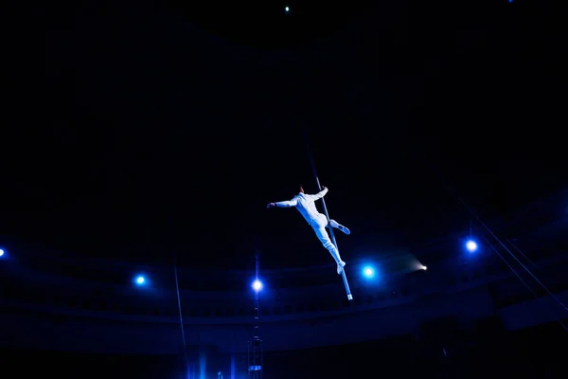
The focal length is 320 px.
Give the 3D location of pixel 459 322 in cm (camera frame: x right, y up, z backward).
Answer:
(730, -553, -1325)

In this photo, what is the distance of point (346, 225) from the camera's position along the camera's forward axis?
1537 centimetres

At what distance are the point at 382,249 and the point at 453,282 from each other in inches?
136

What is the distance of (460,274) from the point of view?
13977mm

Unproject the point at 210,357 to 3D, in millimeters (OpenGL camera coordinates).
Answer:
(-3166, -7251, -13758)

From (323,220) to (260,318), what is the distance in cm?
906

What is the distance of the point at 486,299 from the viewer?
13172 millimetres

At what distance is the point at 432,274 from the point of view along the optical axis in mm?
14453

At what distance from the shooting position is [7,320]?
11445 millimetres

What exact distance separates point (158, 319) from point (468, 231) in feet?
46.4

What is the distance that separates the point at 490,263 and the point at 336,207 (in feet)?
22.4

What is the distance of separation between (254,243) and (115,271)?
6.40m

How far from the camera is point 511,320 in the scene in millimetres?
12211

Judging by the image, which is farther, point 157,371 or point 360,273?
point 360,273

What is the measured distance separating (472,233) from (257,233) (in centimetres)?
969

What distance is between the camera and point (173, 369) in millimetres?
13086

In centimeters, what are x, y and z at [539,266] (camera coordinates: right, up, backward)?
(1001, -303, -1251)

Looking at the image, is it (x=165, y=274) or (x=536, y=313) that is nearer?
(x=536, y=313)

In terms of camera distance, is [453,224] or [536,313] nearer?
[536,313]

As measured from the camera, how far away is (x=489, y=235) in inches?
549

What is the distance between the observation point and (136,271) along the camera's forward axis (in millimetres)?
14812
